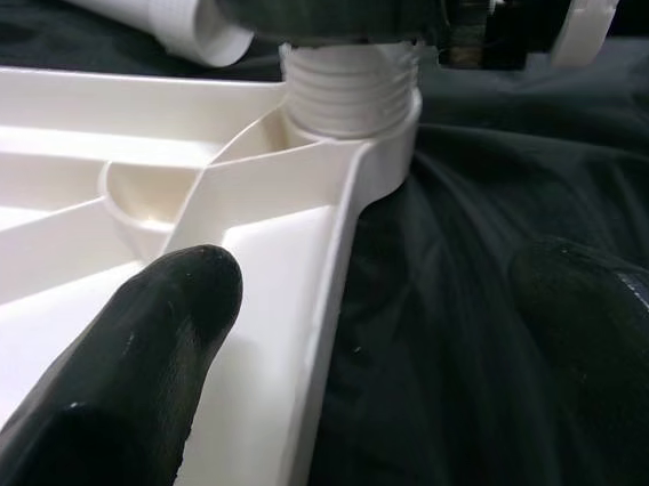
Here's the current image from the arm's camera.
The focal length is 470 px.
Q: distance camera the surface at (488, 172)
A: 7.5 in.
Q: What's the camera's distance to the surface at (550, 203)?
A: 7.0 in.
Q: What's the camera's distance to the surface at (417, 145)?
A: 8.1 in.
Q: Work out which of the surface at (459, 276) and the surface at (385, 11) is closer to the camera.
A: The surface at (385, 11).
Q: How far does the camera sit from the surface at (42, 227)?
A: 6.2 in.
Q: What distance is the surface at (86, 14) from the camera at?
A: 12.1 in.
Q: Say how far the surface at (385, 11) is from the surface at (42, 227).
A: 5.1 in.
